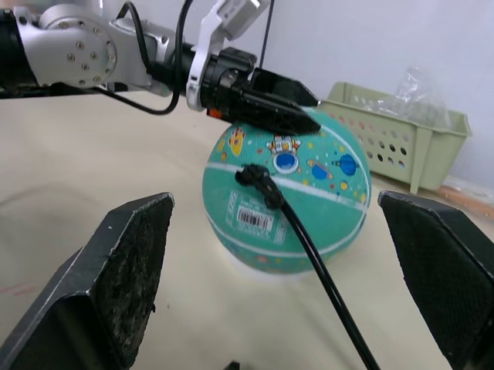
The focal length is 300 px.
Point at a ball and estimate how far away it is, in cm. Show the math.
Pixel: (319, 169)
Opposite edges: (206, 211), (369, 176)
Apparent span = √((369 − 206)² + (211 − 176)²) = 167 px
Physical span ≈ 15.3 cm
Depth = focal length × physical span ÷ apparent span = 300 × 15.3 ÷ 167 = 27.5 cm
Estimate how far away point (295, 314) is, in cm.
27.5
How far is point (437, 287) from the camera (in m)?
0.072
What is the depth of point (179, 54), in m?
0.264
